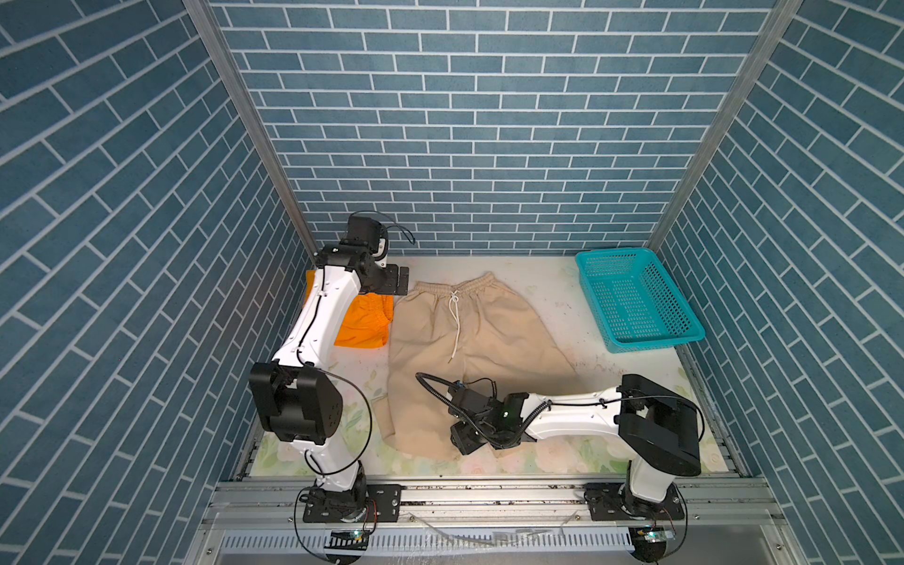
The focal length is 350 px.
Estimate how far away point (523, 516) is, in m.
0.744
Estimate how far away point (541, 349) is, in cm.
99.7
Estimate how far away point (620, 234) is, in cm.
121.8
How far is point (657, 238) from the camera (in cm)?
119.6
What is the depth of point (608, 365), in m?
0.973
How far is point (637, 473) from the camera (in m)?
0.582
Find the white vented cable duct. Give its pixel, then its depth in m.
(407, 542), 0.710 m
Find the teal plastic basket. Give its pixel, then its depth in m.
(635, 308), 1.107 m
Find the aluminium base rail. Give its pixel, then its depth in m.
(746, 502), 0.766 m
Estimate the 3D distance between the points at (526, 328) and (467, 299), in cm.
20.5
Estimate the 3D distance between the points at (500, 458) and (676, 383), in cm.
52.6
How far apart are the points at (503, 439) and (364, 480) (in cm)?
29.8
